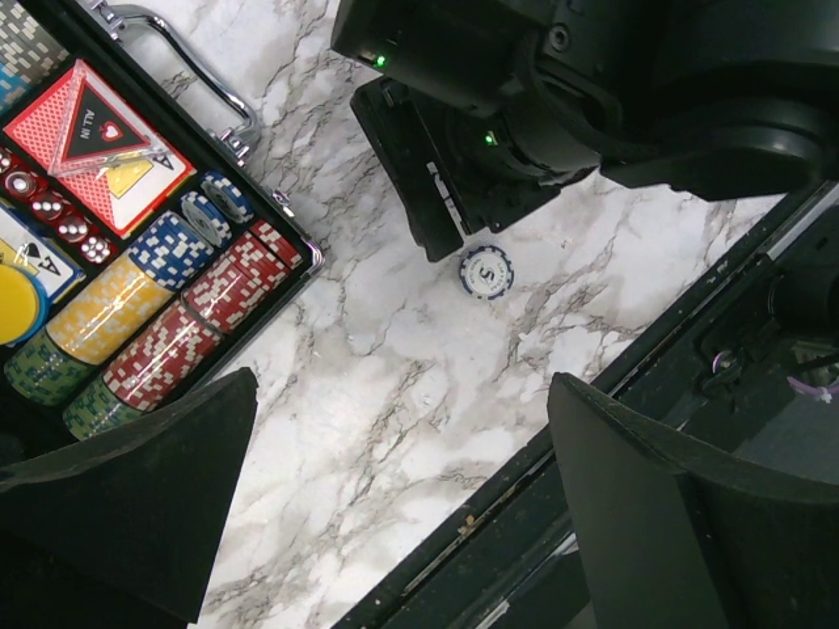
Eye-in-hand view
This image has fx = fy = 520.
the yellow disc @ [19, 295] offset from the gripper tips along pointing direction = 0.13m
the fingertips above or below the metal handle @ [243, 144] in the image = below
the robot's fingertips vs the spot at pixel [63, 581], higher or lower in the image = higher
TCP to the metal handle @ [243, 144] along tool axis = 0.23m
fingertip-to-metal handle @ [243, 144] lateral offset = 0.11m left
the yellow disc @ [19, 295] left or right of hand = left
